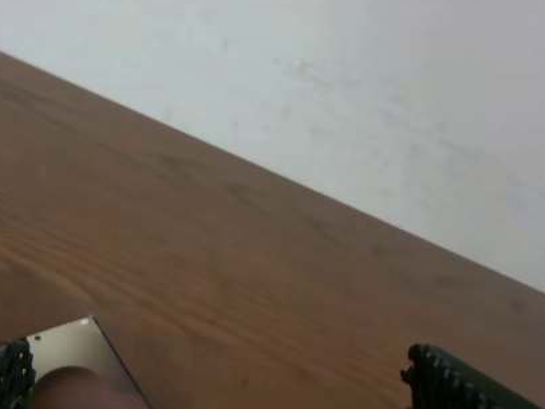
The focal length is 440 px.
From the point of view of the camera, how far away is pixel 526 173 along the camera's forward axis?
65.8cm

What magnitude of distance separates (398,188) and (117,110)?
0.412m

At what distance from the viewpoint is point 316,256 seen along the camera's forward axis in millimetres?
502

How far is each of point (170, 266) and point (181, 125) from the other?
0.911 feet

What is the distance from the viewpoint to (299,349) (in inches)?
14.27

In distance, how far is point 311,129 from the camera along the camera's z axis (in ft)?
1.979

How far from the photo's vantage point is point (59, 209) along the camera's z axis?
356 mm

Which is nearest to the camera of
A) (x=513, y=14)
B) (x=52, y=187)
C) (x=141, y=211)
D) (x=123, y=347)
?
(x=123, y=347)

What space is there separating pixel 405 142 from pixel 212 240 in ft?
1.091

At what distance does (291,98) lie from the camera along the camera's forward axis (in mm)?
580

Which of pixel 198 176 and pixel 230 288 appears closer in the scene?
pixel 230 288

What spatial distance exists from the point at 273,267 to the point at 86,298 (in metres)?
0.198

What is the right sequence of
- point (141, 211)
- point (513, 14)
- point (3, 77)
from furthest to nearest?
point (513, 14)
point (3, 77)
point (141, 211)

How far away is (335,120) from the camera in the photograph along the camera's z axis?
0.599 meters

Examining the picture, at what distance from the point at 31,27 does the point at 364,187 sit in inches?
19.47

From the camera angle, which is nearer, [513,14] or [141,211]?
[141,211]

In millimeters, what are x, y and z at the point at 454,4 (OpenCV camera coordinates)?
(214, -236, 540)

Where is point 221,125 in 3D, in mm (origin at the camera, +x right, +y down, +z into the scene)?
(-71, -108, 594)

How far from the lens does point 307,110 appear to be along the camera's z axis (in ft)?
1.936

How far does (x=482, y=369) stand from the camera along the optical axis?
18.88 inches

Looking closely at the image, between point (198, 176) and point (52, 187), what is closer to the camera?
point (52, 187)

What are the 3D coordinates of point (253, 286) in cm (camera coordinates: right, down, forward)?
(-1.8, 7.6, 40.2)

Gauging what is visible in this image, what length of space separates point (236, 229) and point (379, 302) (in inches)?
6.97
